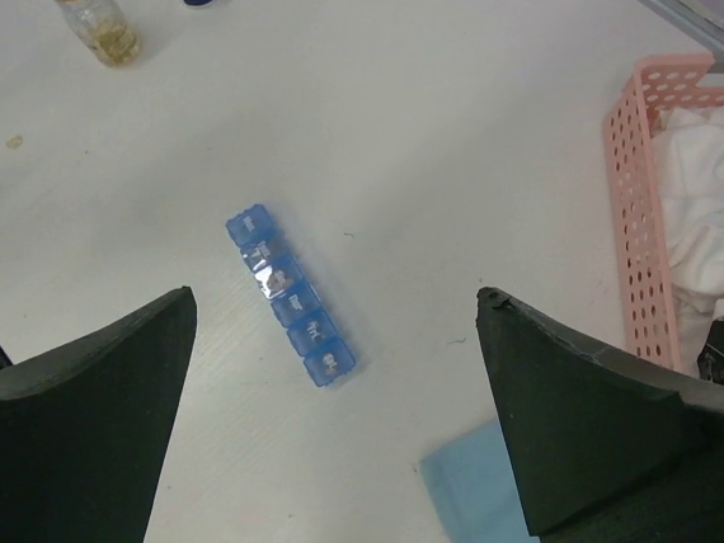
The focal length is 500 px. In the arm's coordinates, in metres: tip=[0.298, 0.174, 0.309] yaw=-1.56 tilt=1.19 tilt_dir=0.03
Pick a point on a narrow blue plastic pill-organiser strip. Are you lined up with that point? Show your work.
Narrow blue plastic pill-organiser strip: at (329, 359)
Where the gripper would land if lowered straight down: (355, 358)
Gap right in the picture ~ -0.022 m
Gap up in the picture ~ -0.001 m
Picture right, in the arm's axes = (cos(yaw), sin(yaw)) = (cos(-1.56), sin(-1.56)) = (0.011, -1.000)
Picture up, in the arm's axes = (-sin(yaw), cos(yaw)) = (1.000, 0.011)
Move = gap right * picture right + gap up * picture up = -0.022 * (0.011, -1.000) + (-0.001) * (1.000, 0.011) = (-0.001, 0.022) m
New position = tip + move = (0.298, 0.174) + (-0.001, 0.022) = (0.297, 0.196) m
Distance to move = sqrt((-0.001)**2 + 0.022**2) = 0.022 m
Lined up (within 0.02 m)? 0.022 >= 0.02, so no
